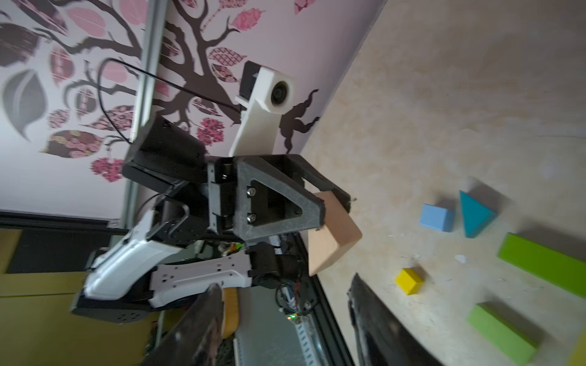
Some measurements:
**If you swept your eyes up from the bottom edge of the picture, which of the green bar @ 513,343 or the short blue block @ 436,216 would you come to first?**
the green bar

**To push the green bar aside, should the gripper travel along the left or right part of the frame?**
right

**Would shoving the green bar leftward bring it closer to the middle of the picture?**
yes

